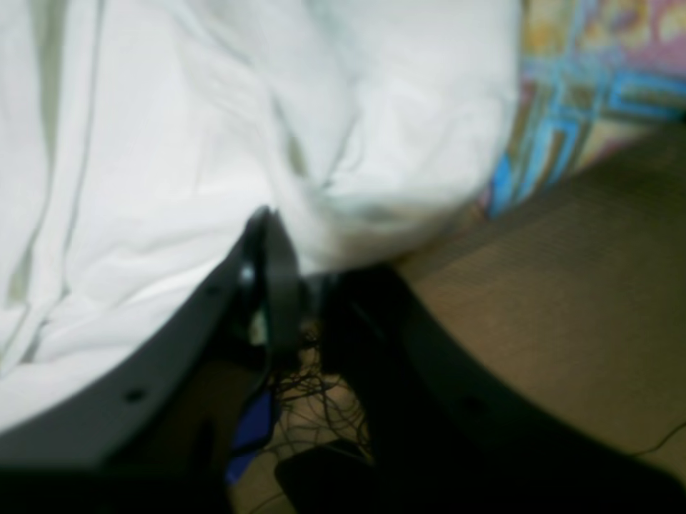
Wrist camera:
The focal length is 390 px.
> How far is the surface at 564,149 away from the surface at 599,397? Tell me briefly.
Approximately 91.5 cm.
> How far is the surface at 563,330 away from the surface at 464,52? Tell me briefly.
Approximately 85.8 cm.
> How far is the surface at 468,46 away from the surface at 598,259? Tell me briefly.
Approximately 82.0 cm.
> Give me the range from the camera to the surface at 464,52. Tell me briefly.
Estimated at 9.5 cm.
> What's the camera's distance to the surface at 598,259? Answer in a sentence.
That's 78.3 cm.
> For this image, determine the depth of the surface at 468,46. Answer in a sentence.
Its depth is about 9.5 cm.
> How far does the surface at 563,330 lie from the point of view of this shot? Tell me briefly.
Roughly 82.6 cm.
